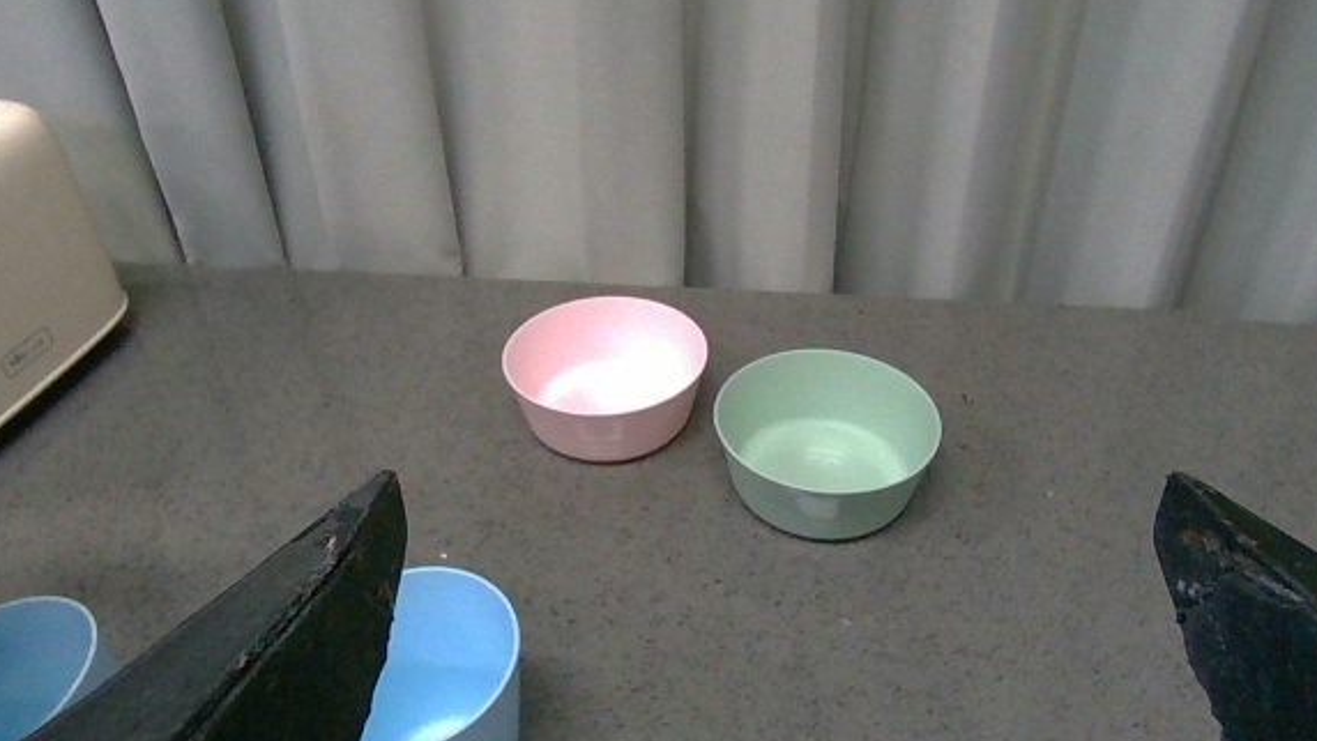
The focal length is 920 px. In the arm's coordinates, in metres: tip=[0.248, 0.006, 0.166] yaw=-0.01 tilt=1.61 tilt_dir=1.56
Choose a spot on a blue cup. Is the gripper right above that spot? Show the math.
Blue cup: pixel (28, 659)
Where the gripper would land: below the picture
Offset right in the picture ≈ -0.256 m
Offset up in the picture ≈ 0.152 m
Picture right, in the arm's axes = (cos(yaw), sin(yaw)) = (cos(-0.01), sin(-0.01)) = (1.000, -0.010)
Picture up, in the arm's axes = (-sin(yaw), cos(yaw)) = (0.010, 1.000)
Move = offset right × picture right + offset up × picture up = -0.256 × (1.000, -0.010) + 0.152 × (0.010, 1.000) = (-0.254, 0.155) m
Goal = tip + move = (0.248, 0.006) + (-0.254, 0.155) = (-0.006, 0.161) m
Distance to move = √((-0.254)² + 0.155²) = 0.298 m
Lined up (within 0.02 m)? 0.298 ≥ 0.02, so no
